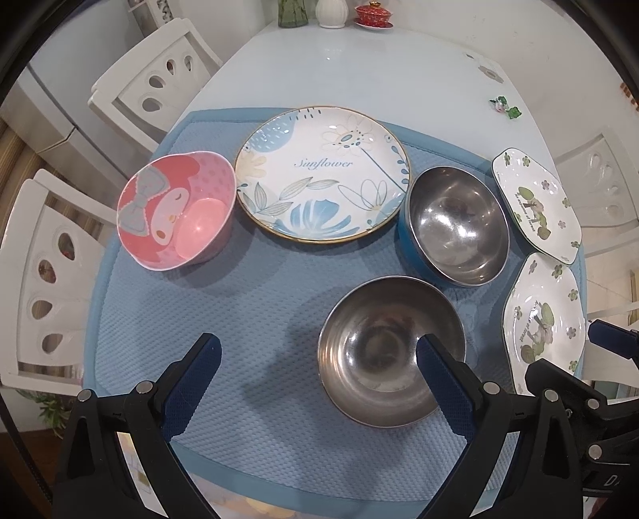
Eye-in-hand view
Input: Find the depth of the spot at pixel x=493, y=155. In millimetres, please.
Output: That's 295 millimetres.
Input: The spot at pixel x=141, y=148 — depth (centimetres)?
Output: Somewhere near 33.5 centimetres.
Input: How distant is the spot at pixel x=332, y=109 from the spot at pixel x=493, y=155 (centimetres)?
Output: The distance is about 27.0 centimetres.
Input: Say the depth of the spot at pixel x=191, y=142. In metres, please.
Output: Close to 0.297 metres.
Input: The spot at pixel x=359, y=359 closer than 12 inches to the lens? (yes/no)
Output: Yes
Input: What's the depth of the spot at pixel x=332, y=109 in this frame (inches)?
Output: I'd estimate 11.2 inches.
